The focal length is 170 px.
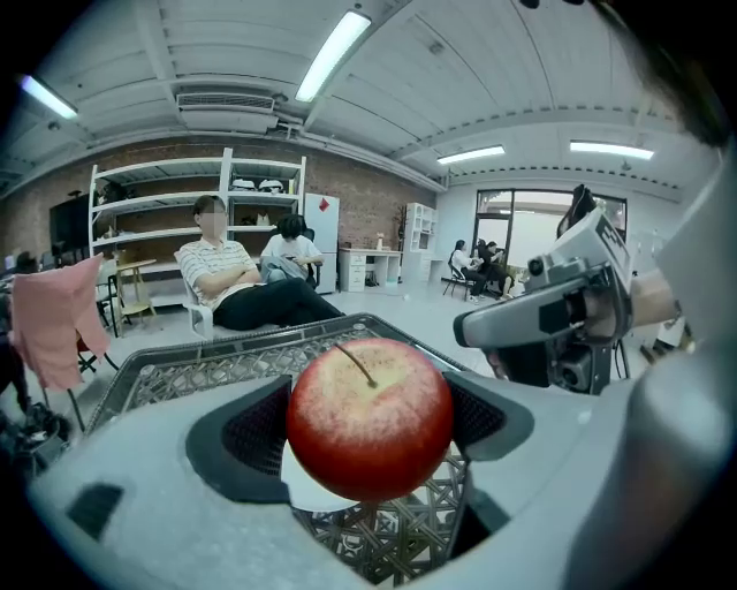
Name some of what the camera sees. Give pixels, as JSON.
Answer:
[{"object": "white plate", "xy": [303, 491]}, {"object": "apple", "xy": [369, 413]}]

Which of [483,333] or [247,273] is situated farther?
[247,273]

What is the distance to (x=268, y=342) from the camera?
34.3cm

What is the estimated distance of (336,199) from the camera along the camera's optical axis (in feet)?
8.145

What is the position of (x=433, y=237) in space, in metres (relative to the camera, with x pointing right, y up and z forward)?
(1.928, 1.605, 4.868)

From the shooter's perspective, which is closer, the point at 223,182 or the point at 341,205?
the point at 223,182

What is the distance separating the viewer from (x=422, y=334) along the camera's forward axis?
6.242ft

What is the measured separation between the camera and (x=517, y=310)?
0.086 m

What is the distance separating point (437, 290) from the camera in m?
3.793

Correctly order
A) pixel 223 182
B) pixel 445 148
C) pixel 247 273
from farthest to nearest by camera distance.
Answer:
pixel 445 148
pixel 223 182
pixel 247 273

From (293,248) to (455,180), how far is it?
4733 millimetres

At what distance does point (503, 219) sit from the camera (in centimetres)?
364.4

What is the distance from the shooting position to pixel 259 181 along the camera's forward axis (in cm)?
216.9

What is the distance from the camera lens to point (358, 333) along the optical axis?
1.410 feet

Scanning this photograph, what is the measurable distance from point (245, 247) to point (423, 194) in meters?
4.469

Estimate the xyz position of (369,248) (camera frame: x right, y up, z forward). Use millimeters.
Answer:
(12, 981, 3837)

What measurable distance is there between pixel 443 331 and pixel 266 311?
1.915 metres

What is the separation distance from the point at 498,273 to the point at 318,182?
4086mm
